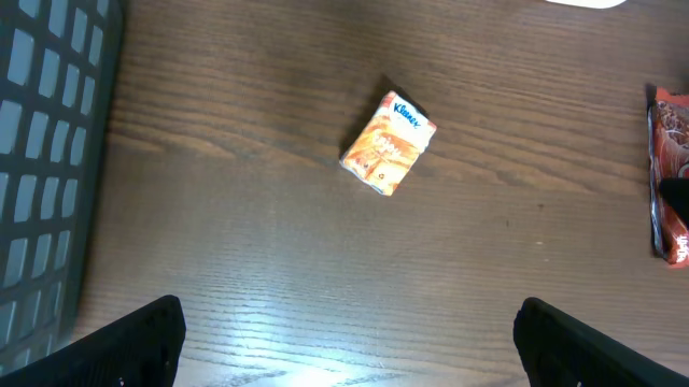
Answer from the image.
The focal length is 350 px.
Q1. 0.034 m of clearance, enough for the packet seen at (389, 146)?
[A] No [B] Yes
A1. A

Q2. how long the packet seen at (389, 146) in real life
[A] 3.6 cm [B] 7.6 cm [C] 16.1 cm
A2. B

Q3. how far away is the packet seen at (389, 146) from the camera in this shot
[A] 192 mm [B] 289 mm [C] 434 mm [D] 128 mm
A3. B

